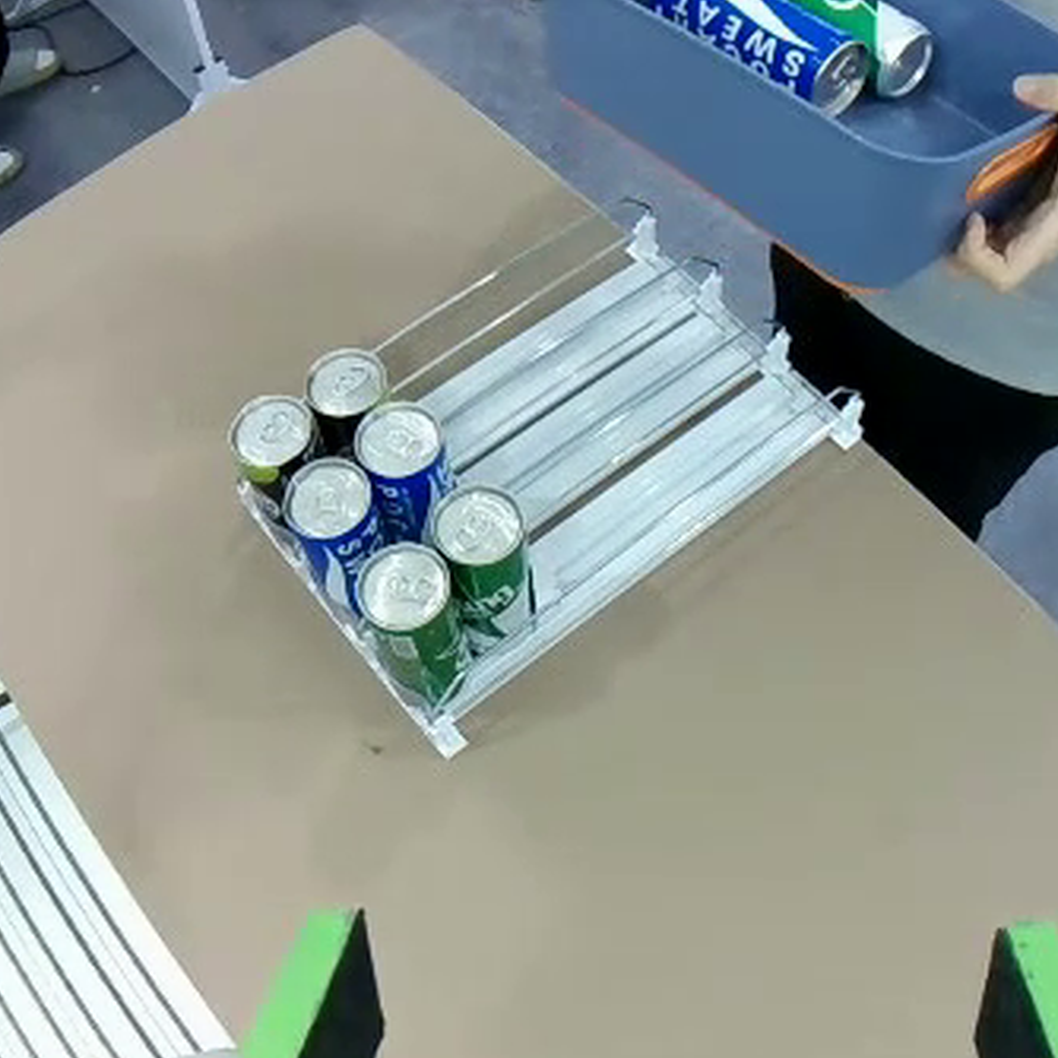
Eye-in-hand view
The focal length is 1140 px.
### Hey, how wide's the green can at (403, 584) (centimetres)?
Approx. 4.8 centimetres

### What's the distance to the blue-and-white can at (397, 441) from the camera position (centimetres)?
Approx. 64.0 centimetres

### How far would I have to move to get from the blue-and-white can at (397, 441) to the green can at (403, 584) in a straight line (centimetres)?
Approx. 9.1 centimetres

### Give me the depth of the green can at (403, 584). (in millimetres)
Approx. 607 millimetres

